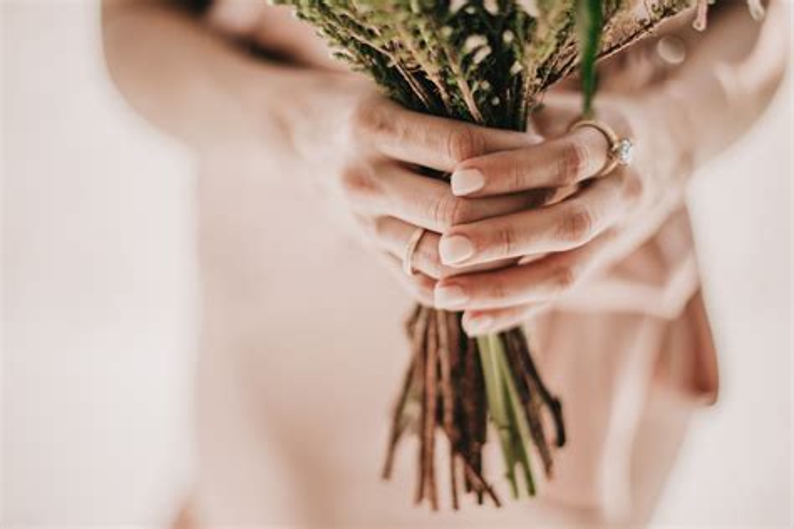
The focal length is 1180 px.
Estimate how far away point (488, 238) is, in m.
0.41
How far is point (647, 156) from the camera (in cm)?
47.3
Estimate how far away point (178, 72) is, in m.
0.57
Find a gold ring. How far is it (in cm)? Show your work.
Position in the image: (615, 144)
Endpoints: (583, 119), (627, 164)
Size in pixels = √((627 − 583)² + (164 − 119)²) = 63 px
Physical size ≈ 2.3 cm
Distance from the camera = focal length × physical size / size in pixels = 1180 × 2.3 / 63 = 43.1 cm
